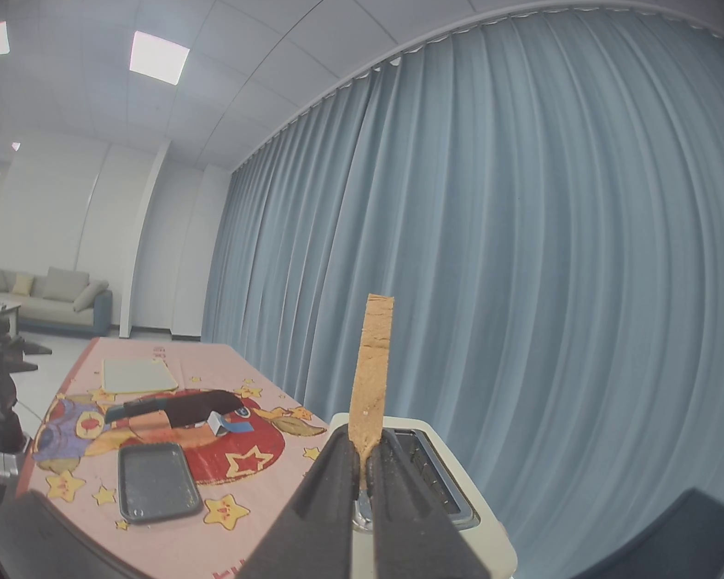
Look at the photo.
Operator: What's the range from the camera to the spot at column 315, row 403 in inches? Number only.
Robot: 49.2
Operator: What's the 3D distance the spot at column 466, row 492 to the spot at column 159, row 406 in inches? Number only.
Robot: 19.4
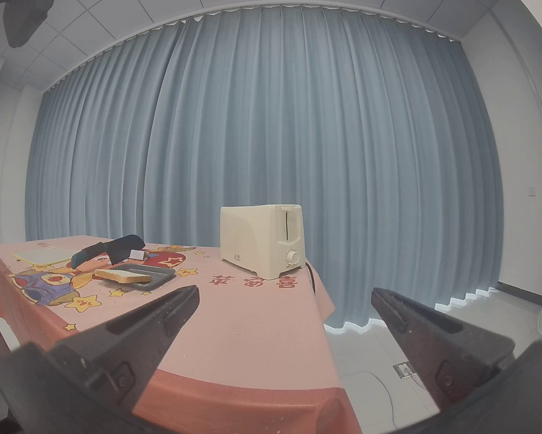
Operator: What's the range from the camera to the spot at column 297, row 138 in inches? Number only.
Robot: 45.2
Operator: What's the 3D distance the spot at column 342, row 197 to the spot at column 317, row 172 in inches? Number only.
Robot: 9.2
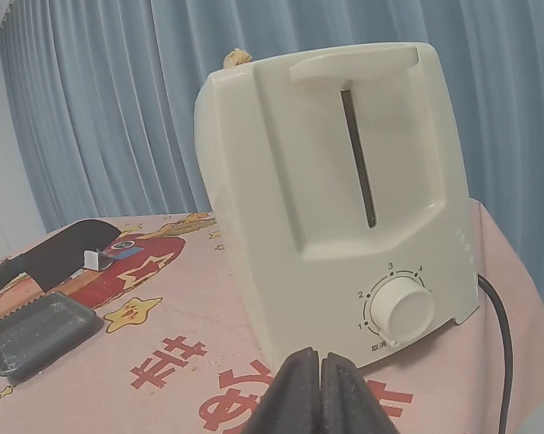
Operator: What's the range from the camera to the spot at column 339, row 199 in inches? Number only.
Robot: 5.1
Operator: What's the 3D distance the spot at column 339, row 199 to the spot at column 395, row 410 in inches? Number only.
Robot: 4.2
